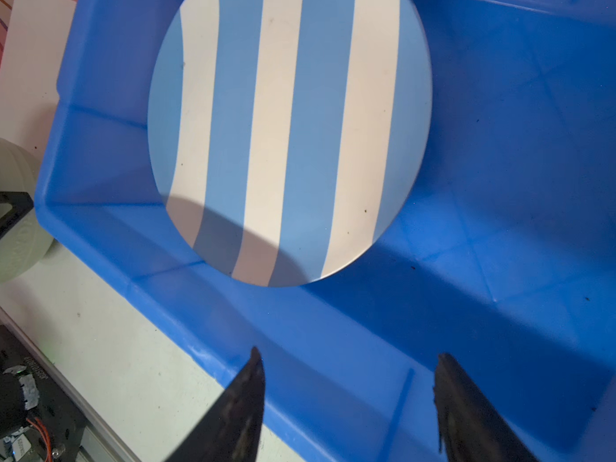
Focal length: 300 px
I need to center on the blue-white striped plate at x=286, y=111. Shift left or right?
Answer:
left
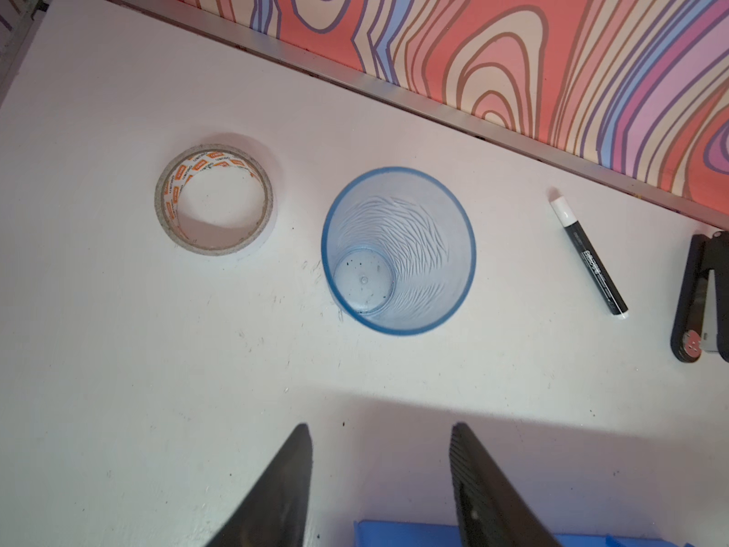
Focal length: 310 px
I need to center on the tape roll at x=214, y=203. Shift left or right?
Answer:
left
